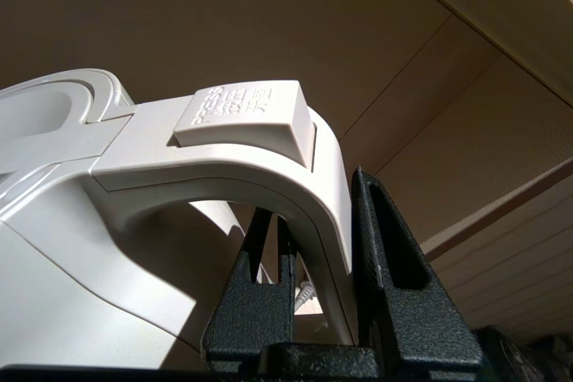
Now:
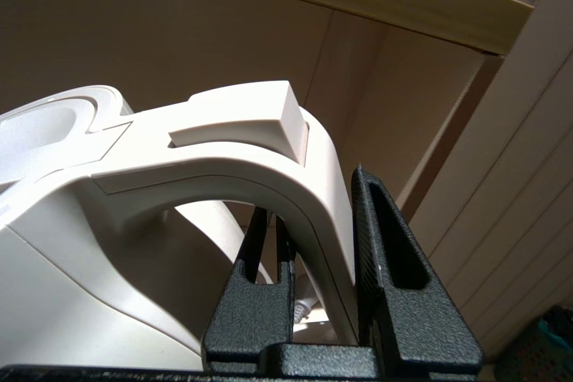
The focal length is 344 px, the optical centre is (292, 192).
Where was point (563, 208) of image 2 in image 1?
[541, 253]
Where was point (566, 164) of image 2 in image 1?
[565, 219]
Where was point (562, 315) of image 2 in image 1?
[494, 336]
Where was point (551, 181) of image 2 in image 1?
[545, 228]
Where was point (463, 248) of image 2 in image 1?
[443, 261]
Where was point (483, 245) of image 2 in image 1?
[461, 263]
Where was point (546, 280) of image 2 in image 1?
[494, 305]
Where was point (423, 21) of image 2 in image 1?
out of view
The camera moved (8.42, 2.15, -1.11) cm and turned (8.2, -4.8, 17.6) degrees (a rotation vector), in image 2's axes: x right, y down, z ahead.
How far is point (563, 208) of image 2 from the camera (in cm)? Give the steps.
In image 1: (541, 253)
Lens distortion: small
Without the rotation = (541, 253) rotated by (-8.2, 4.8, -17.6) degrees = (609, 219)
Shift in x = 609 - 563 = 46 px
Pixels from centre = 609 - 292 = 317 px
Depth = (focal length * move right - pixels from centre * move ahead) / shift = (344 * 8.42 - 317 * (-1.11)) / 46 = (2896.48 - (-351.87)) / 46 = 3248.35 / 46 = 70.6 cm
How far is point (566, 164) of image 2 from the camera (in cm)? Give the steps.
In image 1: (565, 219)
Lens distortion: small
Without the rotation = (565, 219) rotated by (-8.2, 4.8, -17.6) degrees = (619, 176)
Shift in x = 619 - 566 = 53 px
Pixels from centre = 619 - 292 = 327 px
Depth = (focal length * move right - pixels from centre * move ahead) / shift = (344 * 8.42 - 327 * (-1.11)) / 53 = (2896.48 - (-362.97)) / 53 = 3259.45 / 53 = 61.5 cm
